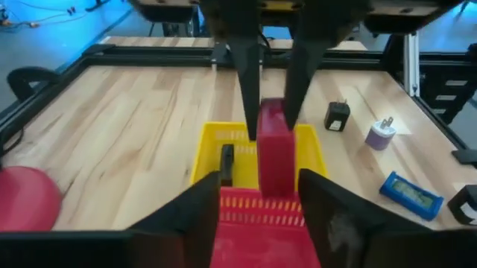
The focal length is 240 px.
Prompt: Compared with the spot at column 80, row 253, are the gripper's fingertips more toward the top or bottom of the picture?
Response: top

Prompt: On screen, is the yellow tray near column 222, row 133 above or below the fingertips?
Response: above

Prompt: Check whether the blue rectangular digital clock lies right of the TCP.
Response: yes

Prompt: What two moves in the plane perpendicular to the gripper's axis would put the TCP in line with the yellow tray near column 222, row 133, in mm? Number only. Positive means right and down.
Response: (-36, 57)

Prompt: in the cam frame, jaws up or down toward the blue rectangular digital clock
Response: down

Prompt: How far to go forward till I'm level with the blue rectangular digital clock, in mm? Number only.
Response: 158

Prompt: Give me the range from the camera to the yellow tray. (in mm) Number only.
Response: 338

